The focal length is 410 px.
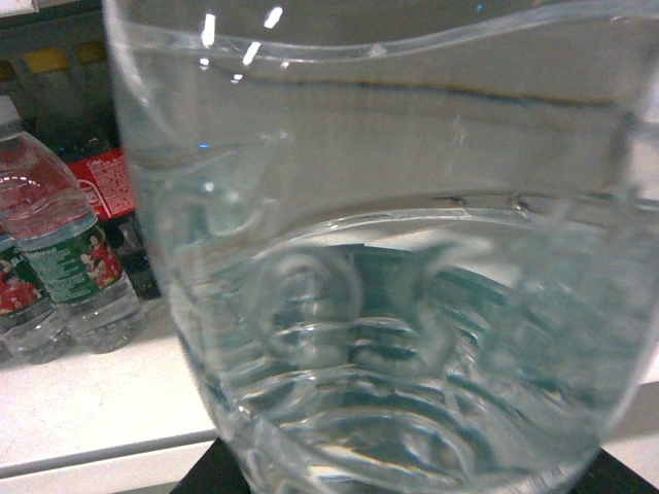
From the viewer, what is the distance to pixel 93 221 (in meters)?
0.34

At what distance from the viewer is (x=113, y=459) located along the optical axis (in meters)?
0.28

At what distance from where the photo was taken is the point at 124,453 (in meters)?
0.29

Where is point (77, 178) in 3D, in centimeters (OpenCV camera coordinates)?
(-22.6, -6.7, 35.5)

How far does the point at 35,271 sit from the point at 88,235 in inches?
1.90

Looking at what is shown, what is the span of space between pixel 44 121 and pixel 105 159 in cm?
5.5

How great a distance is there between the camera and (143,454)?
0.28 metres

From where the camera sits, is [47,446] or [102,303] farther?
[102,303]

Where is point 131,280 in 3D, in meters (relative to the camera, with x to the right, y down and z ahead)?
(-0.210, 0.026, 0.415)

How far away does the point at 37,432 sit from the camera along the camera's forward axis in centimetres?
30.8

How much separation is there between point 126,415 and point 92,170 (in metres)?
0.21

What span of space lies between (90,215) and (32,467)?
19.0 centimetres

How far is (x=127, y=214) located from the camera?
1.274 ft

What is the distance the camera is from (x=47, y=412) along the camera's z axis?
1.064 feet

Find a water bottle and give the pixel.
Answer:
(87, 257)

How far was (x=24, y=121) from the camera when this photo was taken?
1.010ft
